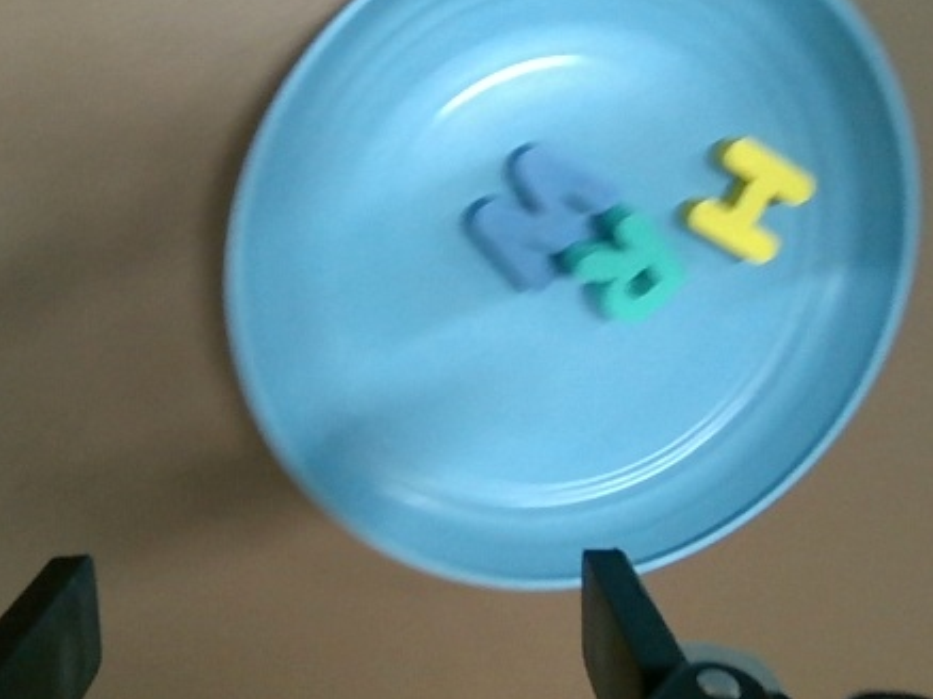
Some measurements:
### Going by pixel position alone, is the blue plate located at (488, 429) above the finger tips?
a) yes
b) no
a) yes

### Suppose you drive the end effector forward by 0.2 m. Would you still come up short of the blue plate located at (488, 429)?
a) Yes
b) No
b) No

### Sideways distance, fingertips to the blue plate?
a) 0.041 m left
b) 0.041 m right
b) 0.041 m right

